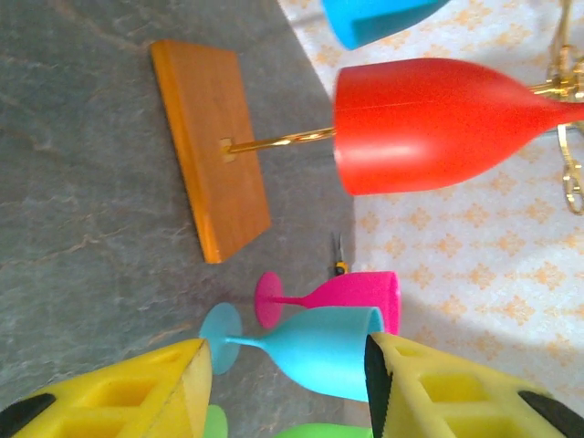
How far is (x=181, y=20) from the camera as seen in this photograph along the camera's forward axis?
1.184ft

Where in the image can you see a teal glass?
(319,347)

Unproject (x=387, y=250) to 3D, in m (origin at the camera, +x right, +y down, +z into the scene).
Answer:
(0.247, 0.076, 0.889)

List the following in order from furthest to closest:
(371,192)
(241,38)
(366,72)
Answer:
(241,38), (371,192), (366,72)

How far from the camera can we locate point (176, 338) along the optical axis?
1.072 ft

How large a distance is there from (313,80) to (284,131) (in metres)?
0.206

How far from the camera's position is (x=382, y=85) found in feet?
0.637

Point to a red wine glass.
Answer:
(429, 123)

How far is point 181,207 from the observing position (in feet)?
1.129

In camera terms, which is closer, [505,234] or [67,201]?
[67,201]

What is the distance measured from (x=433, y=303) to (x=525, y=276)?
192 mm

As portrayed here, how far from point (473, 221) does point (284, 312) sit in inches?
21.41

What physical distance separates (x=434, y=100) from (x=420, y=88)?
1.0 centimetres

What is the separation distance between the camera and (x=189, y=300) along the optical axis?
0.345 metres

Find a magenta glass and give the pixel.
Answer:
[347, 292]

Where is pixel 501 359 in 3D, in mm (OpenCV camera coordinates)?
(433, 282, 720)

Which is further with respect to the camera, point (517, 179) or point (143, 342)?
point (517, 179)

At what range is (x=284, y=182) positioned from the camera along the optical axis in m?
0.554

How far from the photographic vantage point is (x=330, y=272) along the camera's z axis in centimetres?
72.6

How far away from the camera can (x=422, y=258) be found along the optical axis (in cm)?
84.6
